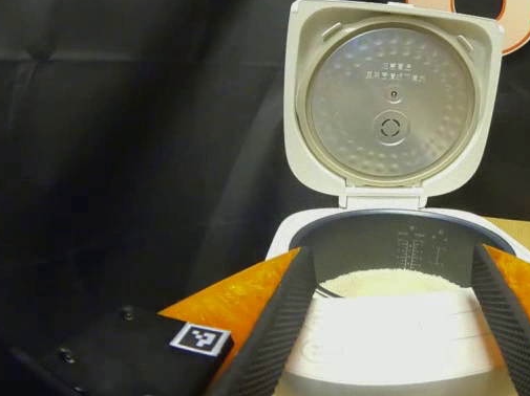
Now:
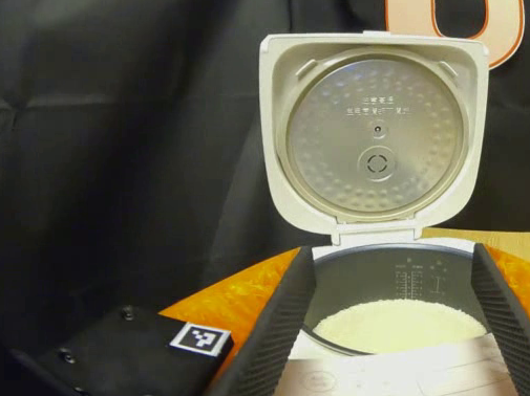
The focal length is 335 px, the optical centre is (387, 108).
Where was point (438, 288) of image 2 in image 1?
[437, 259]
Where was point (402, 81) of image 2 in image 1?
[421, 50]
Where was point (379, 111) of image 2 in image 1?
[396, 77]
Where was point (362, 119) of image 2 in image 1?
[380, 83]
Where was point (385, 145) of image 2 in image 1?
[400, 109]
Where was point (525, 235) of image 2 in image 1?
[523, 223]
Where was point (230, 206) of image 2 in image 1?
[237, 174]
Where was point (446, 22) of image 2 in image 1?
[464, 8]
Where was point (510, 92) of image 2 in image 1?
[521, 79]
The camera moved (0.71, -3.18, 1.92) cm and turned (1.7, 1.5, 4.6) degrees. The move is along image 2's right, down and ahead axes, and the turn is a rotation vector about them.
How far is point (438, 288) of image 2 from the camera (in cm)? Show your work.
Match in image 1: (437, 259)
Lens distortion: too large to triangulate
Depth ~ 34.3 cm
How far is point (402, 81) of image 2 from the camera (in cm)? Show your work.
Match in image 1: (421, 50)
Lens distortion: too large to triangulate
Depth ~ 34.7 cm
